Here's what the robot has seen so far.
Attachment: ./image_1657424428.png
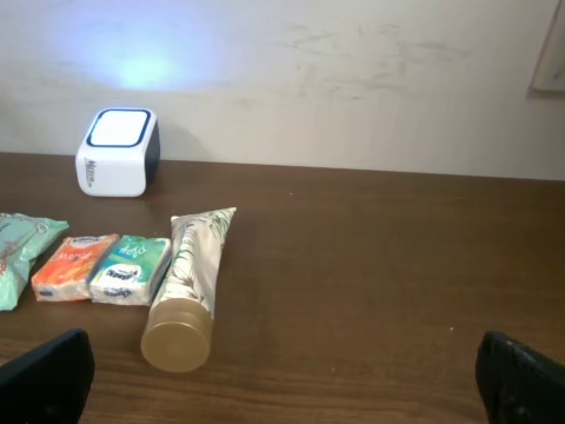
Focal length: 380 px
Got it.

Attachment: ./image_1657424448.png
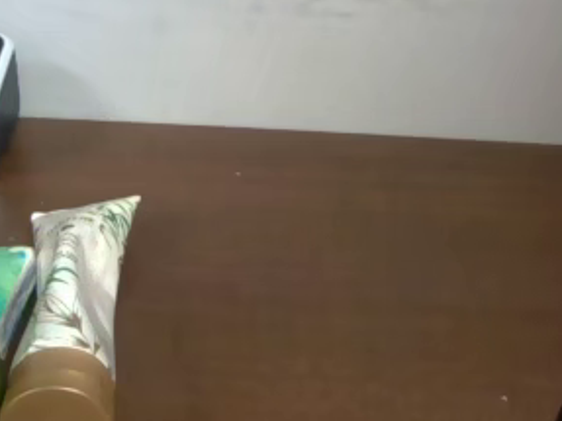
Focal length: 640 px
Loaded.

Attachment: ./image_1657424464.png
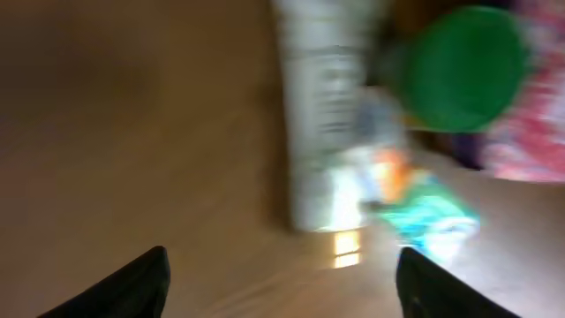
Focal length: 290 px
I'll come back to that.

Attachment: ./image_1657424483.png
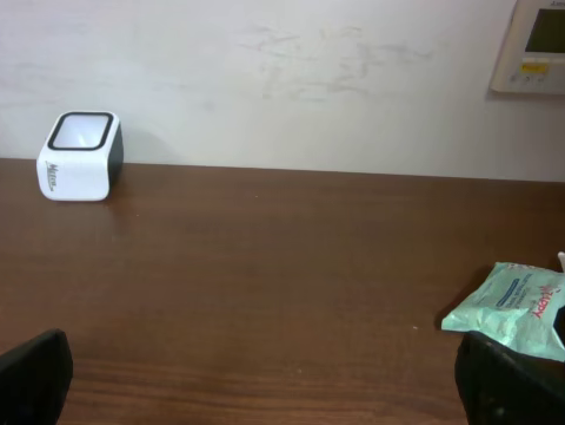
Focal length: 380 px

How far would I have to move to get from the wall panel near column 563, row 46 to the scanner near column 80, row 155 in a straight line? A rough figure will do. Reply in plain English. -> The distance is about 0.67 meters.
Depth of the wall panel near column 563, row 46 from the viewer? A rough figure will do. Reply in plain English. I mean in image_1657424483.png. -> Close to 0.54 meters.
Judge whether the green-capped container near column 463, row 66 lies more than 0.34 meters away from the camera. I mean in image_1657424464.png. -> No.
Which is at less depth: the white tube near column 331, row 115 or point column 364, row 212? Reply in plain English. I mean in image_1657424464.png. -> The white tube near column 331, row 115 is the nearer one.
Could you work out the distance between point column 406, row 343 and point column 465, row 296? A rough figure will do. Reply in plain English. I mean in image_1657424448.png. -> Roughly 0.07 meters in a straight line.
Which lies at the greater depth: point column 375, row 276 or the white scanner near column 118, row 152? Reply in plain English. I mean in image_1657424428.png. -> The more distant is the white scanner near column 118, row 152.
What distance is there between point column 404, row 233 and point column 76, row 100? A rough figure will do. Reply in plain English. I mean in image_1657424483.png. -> That's roughly 0.53 meters.
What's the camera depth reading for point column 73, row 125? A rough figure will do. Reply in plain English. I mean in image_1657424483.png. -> Looks like 0.53 meters.
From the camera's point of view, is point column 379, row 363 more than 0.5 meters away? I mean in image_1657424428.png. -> No.
